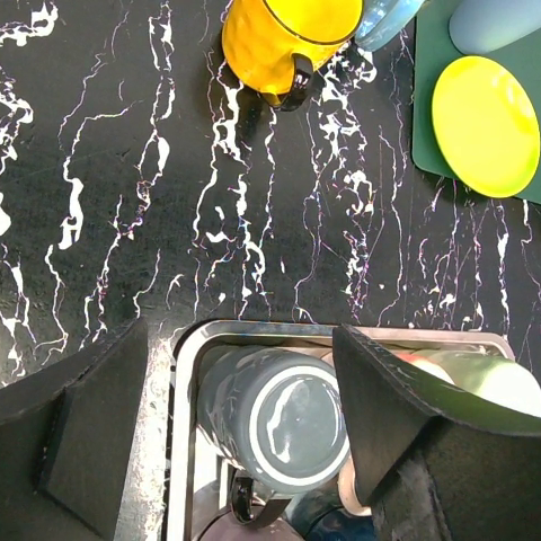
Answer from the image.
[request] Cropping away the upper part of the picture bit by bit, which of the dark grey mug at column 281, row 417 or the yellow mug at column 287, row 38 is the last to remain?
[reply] the dark grey mug
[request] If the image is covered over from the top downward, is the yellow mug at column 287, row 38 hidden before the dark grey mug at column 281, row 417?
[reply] yes
